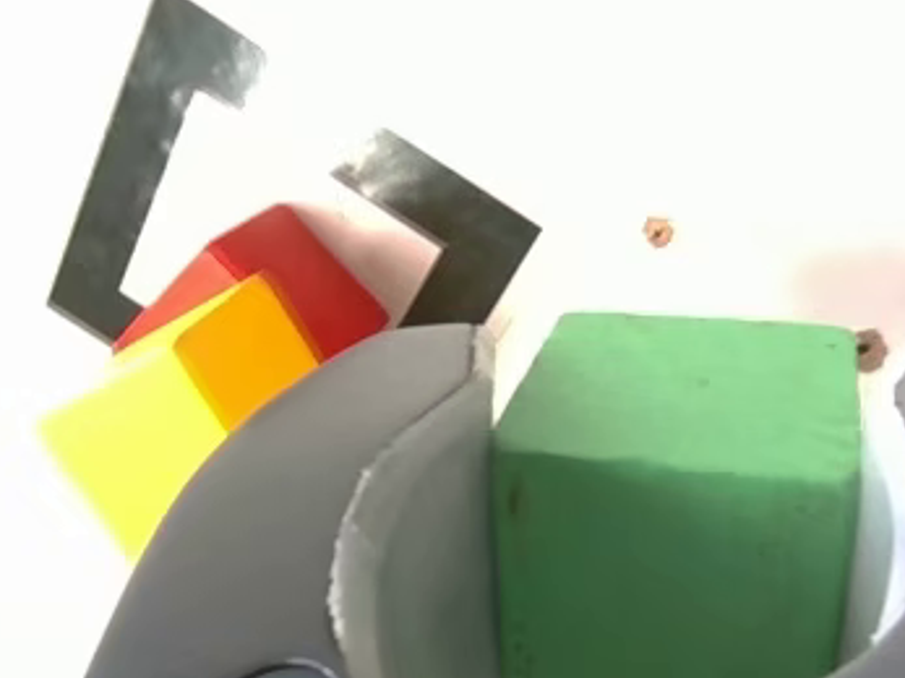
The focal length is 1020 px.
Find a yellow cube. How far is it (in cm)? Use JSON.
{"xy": [183, 384], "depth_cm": 18.4}
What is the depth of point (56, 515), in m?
0.317
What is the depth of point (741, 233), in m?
0.228
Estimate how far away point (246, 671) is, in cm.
7.2
